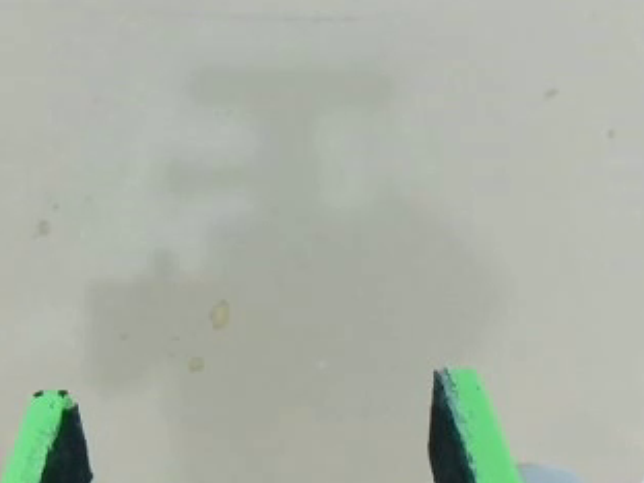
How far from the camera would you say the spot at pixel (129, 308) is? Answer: 11.5 in
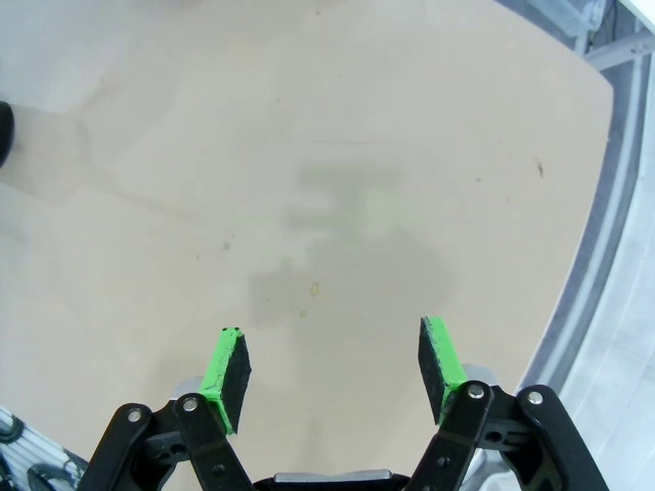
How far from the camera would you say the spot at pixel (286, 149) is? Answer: 11.1 in
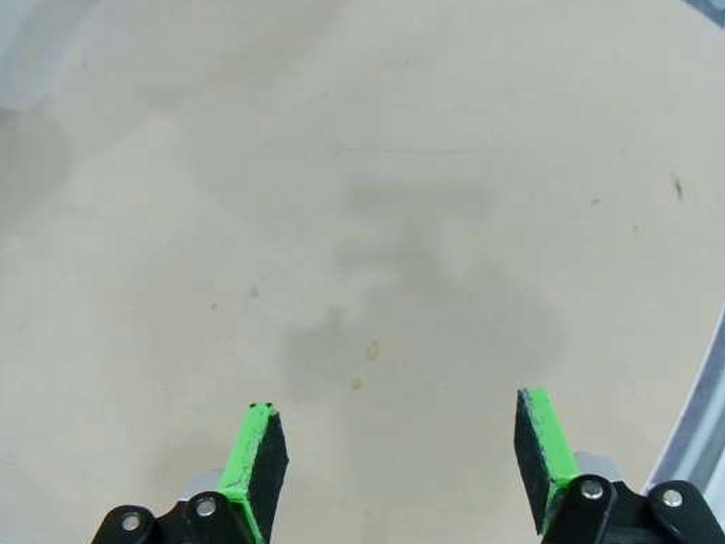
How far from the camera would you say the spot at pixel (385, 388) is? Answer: 11.9 in
